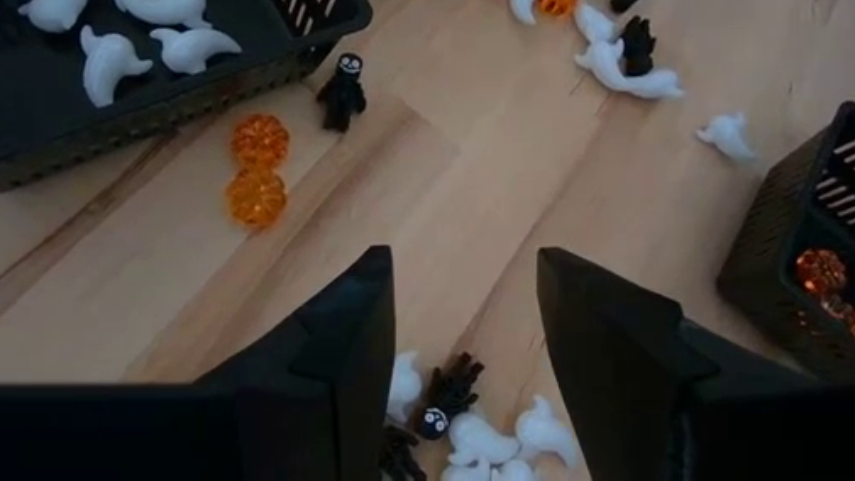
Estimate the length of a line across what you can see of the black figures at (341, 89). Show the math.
Actual size ≈ 3.4 cm
Opposite edges: (341, 55), (341, 132)
Apparent size = 132 - 55 = 77 px
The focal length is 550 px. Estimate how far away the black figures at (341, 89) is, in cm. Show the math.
Depth = focal length * actual size / apparent size = 550 * 3.4 / 77 = 24.3 cm
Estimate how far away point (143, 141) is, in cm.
21.6
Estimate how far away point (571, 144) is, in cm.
27.3
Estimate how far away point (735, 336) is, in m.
0.263
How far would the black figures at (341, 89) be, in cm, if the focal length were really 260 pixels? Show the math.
Depth = focal length * actual size / apparent size = 260 * 3.4 / 77 = 11.5 cm
